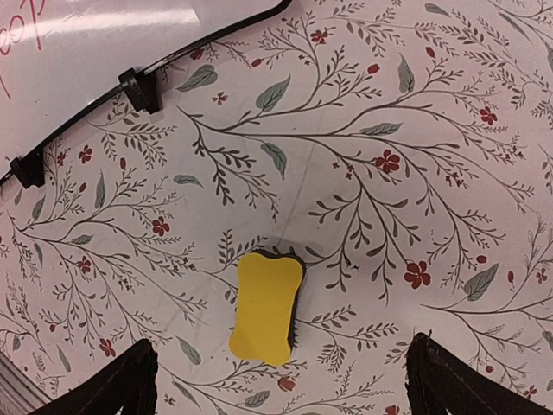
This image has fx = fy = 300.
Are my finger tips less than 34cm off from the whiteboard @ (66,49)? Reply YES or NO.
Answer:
YES
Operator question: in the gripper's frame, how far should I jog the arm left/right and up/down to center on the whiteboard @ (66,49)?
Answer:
left by 15.9cm and up by 12.5cm
